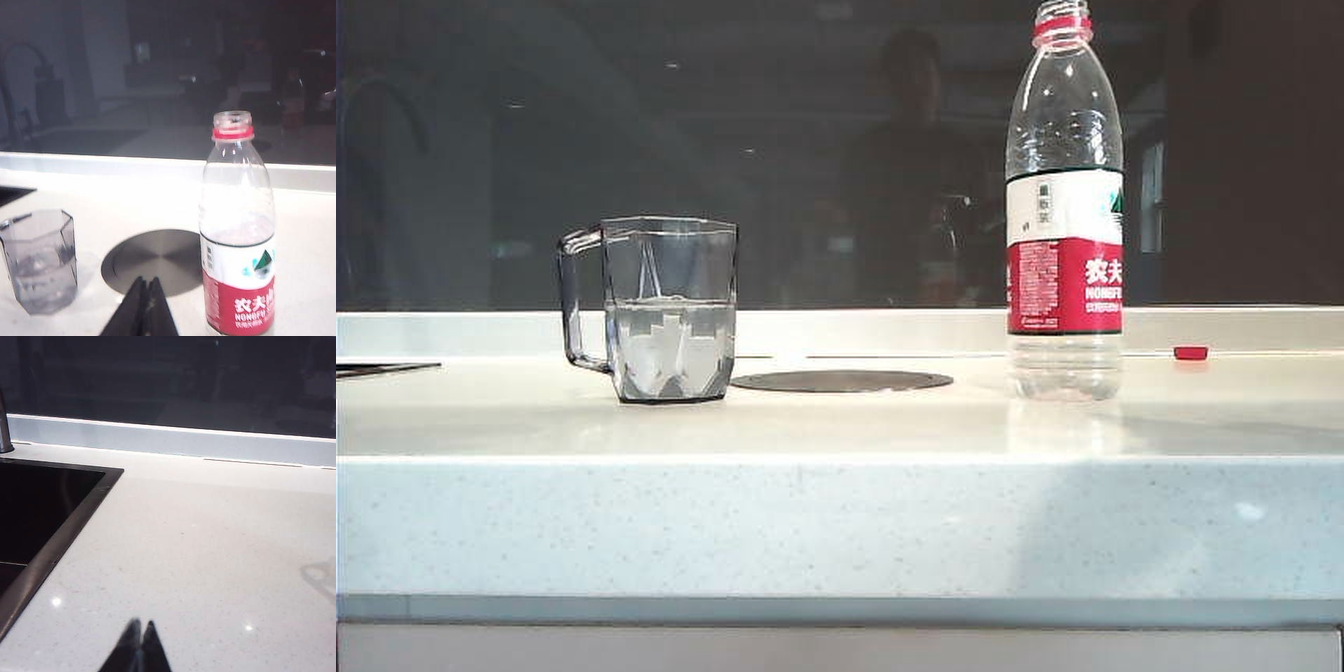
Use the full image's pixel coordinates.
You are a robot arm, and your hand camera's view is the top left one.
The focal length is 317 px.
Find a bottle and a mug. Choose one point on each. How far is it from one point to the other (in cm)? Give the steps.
Bottle: at (238, 231), depth: about 25.0 cm
Mug: at (38, 259), depth: about 33.9 cm
Gap across the image: about 20.1 cm
Depth gap = 33.9 - 25.0 = 8.9 cm
Total distance = sqrt(gap across the image^2 + depth gap^2) = sqrt(20.1^2 + 8.9^2) = 22.0 cm
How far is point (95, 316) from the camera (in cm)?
36.1
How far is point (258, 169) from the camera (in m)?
0.26
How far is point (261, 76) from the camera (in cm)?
64.4
